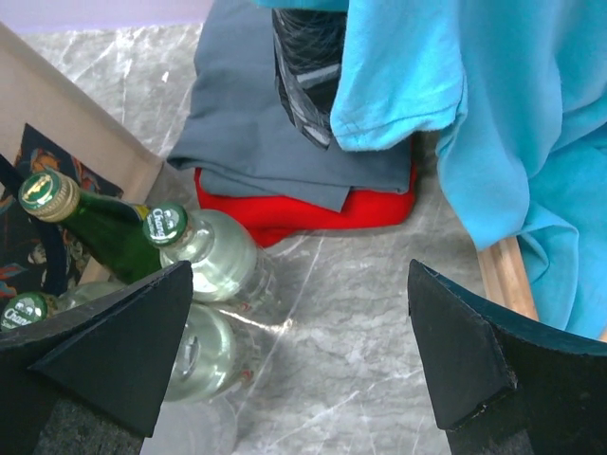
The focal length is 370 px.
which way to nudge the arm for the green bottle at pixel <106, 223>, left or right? left
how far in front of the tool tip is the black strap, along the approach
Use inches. 2.1
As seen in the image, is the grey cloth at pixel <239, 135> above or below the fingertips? above
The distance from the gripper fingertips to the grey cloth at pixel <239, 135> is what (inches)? 10.1
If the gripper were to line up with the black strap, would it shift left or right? left
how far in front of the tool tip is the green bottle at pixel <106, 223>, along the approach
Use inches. 3.0
